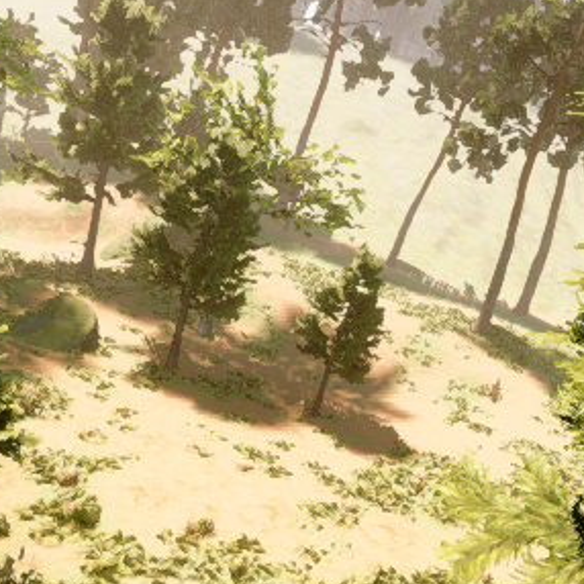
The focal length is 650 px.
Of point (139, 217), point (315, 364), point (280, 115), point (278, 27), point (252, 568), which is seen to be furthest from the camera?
point (280, 115)

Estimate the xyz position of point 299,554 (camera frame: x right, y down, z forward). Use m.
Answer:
(0.19, 5.52, 13.44)

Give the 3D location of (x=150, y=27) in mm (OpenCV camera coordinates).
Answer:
(-6792, -12947, 34168)

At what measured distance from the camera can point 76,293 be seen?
29.0 m

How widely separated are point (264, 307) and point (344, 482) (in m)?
16.6

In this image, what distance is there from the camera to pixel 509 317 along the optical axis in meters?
44.1

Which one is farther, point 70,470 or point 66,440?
point 66,440

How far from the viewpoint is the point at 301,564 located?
42.8 feet

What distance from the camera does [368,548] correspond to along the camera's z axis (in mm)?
14481

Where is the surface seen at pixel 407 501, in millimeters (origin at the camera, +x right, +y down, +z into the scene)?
(3254, 5856, 17628)

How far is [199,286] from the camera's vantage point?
22.6m

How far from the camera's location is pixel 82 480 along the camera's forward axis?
14.5m

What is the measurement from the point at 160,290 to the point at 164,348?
265 inches

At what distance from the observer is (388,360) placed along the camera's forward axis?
99.4ft

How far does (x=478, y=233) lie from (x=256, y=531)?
53.8 metres

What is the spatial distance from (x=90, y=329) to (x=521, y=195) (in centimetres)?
2184

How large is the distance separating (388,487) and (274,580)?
6820 mm

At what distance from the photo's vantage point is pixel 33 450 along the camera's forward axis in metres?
15.4

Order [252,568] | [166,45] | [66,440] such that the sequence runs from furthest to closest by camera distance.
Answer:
1. [166,45]
2. [66,440]
3. [252,568]

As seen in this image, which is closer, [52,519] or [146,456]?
[52,519]

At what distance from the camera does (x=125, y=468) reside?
51.2 feet

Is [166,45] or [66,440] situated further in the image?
[166,45]

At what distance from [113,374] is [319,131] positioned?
204ft
